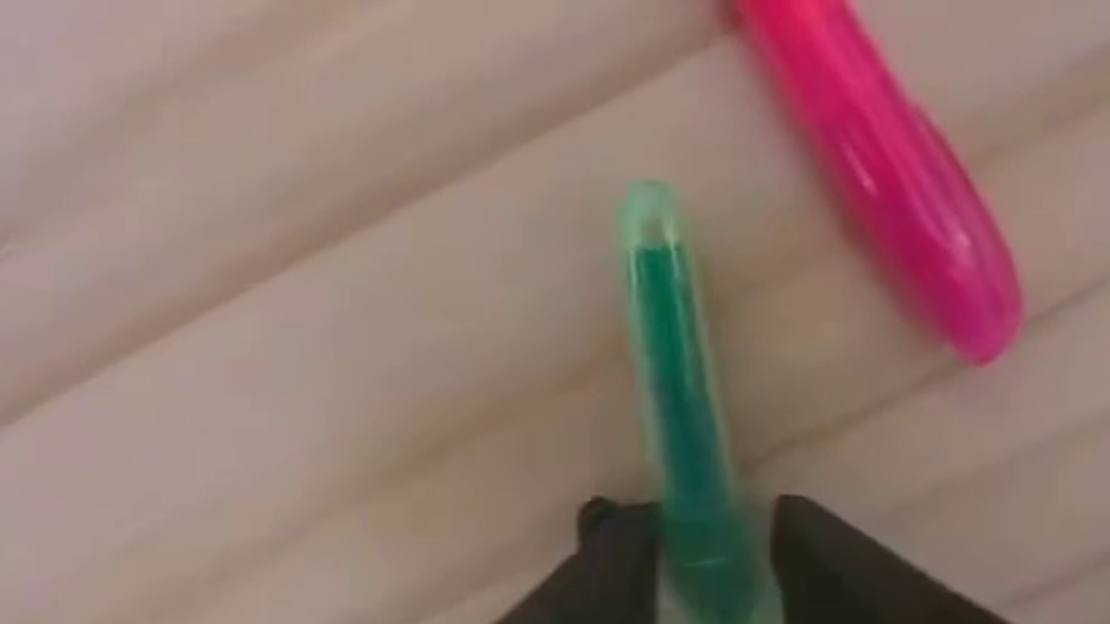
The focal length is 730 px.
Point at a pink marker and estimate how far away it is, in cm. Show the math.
Pixel: (894, 166)
Edges: (841, 193), (941, 136)
Size in the image = sqrt((941 - 841)^2 + (193 - 136)^2) = 115 px
True size ≈ 1.3 cm
Distance from the camera = focal length * true size / size in the image = 730 * 1.3 / 115 = 8.3 cm
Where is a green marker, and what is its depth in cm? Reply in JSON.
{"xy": [715, 562], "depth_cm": 10.0}
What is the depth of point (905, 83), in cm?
9.0
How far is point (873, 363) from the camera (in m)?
0.097
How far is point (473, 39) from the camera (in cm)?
9.1
